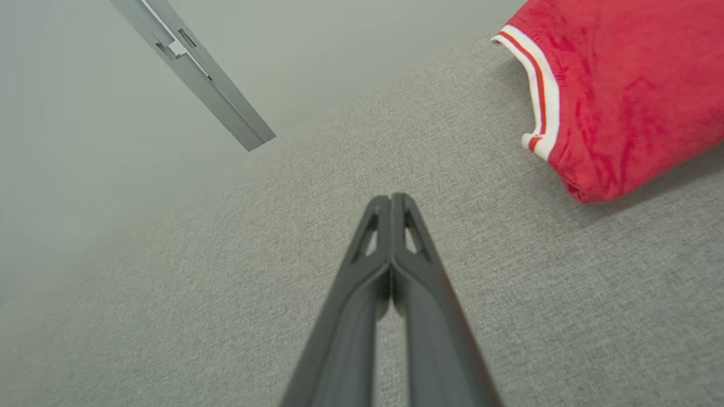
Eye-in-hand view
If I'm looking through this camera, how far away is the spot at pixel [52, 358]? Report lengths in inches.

13.9 inches

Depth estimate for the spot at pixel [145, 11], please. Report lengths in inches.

24.5 inches

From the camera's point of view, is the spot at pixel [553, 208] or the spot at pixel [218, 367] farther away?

The spot at pixel [218, 367]

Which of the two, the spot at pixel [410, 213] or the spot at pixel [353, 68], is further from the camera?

The spot at pixel [353, 68]

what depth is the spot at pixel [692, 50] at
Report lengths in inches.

6.5 inches

